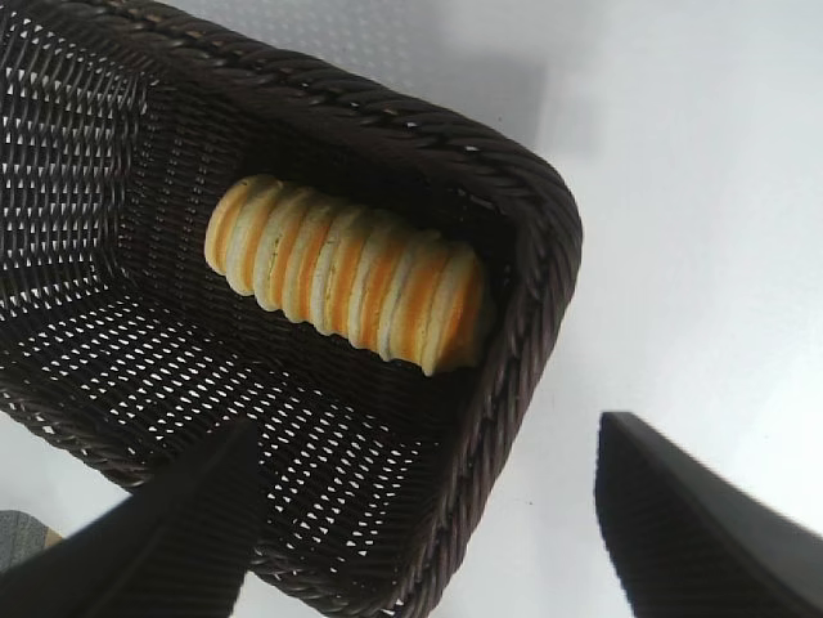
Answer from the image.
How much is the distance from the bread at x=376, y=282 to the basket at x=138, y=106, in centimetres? 17.2 cm
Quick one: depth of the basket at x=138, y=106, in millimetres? 338 mm
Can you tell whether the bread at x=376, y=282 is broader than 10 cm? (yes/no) no
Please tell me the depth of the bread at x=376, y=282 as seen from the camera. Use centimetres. 26.4 cm
